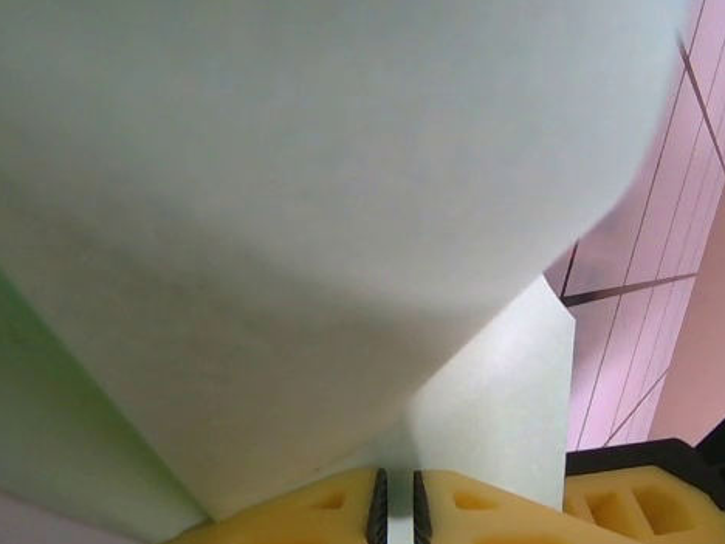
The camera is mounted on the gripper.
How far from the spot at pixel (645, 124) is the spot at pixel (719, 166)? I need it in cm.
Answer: That's roughly 35.0 cm.
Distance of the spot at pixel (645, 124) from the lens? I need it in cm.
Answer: Somewhere near 21.2 cm.
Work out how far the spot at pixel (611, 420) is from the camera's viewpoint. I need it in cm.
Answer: About 35.6 cm.
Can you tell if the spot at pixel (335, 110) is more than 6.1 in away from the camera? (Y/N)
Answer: N
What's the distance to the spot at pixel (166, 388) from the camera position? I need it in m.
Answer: It's roughly 0.065 m from the lens.
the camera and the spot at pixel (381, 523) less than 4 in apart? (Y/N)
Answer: Y
